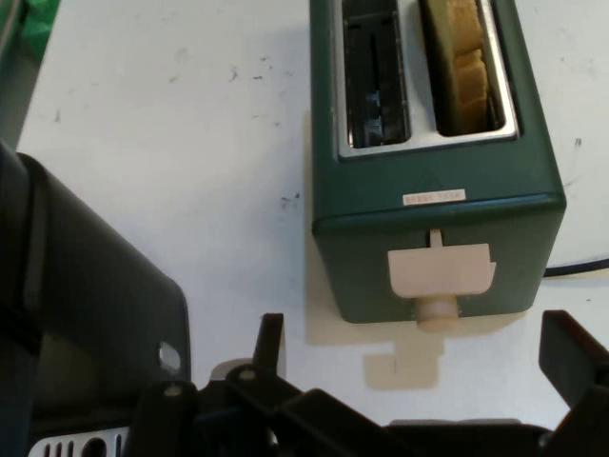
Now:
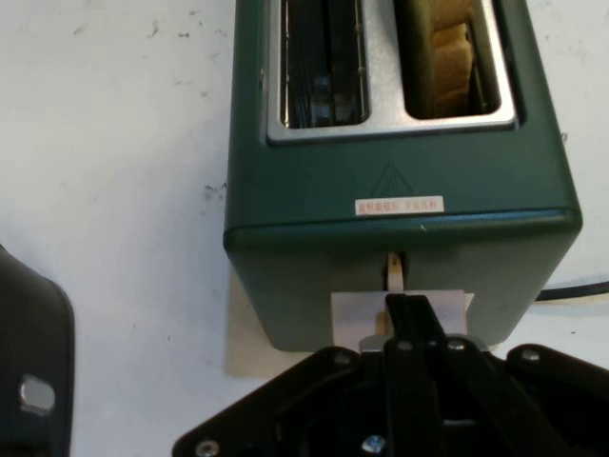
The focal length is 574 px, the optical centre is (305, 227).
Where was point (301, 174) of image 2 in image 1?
[364, 179]
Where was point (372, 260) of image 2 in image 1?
[418, 237]
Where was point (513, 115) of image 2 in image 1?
[515, 129]
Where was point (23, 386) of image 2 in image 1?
[160, 349]
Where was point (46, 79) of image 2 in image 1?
[149, 119]
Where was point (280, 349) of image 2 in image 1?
[349, 321]
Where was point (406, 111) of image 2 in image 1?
[438, 131]
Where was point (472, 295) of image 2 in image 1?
[495, 264]
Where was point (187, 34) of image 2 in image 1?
[261, 77]
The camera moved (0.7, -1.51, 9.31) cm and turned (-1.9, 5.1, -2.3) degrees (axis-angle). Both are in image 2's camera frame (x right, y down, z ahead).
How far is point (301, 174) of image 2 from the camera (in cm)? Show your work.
In image 1: (364, 179)
Lens distortion: small
Corrected for the turn = (364, 179) rotated by (1.9, -5.1, 2.3) degrees = (315, 161)
Parallax in x = 315 - 301 = 14 px
Pixels from centre = 315 - 305 = 10 px
Depth = (focal length * move right - pixels from centre * move ahead) / parallax = (574 * 0.7 - 10 * 9.31) / 14 = (401.8 - 93.1) / 14 = 308.7 / 14 = 22.1 cm
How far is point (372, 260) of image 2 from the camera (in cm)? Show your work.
In image 1: (418, 237)
Lens distortion: small
Corrected for the turn = (418, 237) rotated by (1.9, -5.1, 2.3) degrees = (366, 221)
Parallax in y = 221 - 260 = -39 px
Pixels from centre = 221 - 227 = -6 px
Depth = (focal length * move down - pixels from centre * move ahead) / parallax = (574 * (-1.51) - (-6) * 9.31) / (-39) = (-866.74 - (-55.86)) / (-39) = -810.88 / (-39) = 20.8 cm
